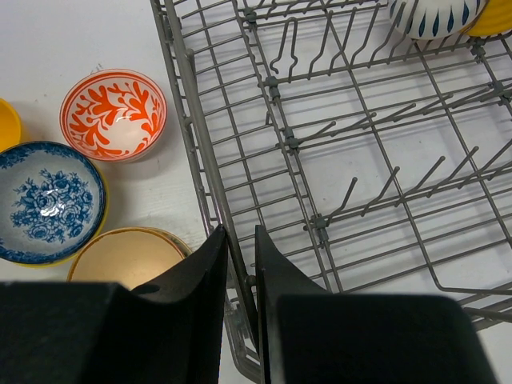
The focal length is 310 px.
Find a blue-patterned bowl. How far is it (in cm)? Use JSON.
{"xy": [52, 188], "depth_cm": 34.1}
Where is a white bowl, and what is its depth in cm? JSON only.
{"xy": [438, 19], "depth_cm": 35.6}
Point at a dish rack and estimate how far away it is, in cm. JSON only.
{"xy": [349, 136], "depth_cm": 41.9}
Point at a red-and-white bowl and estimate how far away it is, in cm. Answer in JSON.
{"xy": [114, 111], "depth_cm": 38.6}
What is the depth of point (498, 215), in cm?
39.5
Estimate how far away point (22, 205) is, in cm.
32.8
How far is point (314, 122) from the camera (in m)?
0.417
